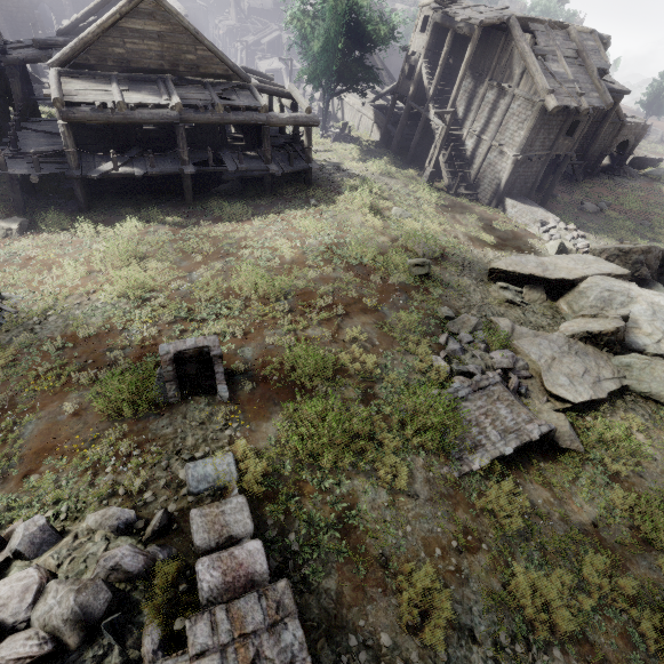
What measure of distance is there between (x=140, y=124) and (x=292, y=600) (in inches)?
726

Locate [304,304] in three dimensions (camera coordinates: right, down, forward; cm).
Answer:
(-89, -88, 1172)

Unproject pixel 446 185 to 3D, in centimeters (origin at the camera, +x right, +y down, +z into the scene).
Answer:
(793, -1018, 2552)

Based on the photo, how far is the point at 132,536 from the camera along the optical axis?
18.9 ft

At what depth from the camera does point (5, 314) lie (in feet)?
35.5

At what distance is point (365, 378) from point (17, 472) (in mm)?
7503

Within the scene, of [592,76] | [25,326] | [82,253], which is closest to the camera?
[25,326]

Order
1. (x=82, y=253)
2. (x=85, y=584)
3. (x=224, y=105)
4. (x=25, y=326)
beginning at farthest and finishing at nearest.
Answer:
(x=224, y=105) → (x=82, y=253) → (x=25, y=326) → (x=85, y=584)

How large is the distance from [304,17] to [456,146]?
15135mm

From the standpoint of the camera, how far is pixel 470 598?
6.30 metres

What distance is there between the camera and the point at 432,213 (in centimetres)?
2102

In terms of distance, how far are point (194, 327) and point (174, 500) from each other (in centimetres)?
539

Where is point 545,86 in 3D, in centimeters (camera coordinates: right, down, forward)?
(1198, -1380, 2064)

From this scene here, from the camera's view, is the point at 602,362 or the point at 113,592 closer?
the point at 113,592

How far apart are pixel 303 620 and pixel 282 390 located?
14.8 feet

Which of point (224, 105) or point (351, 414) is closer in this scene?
point (351, 414)

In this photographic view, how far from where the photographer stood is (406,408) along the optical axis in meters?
9.09

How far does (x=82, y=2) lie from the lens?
40.3m

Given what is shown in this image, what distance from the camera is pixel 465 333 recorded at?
1225 cm

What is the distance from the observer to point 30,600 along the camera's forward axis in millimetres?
4564

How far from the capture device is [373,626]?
18.3 feet

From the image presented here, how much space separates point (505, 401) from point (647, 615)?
465 cm

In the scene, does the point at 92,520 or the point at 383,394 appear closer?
the point at 92,520
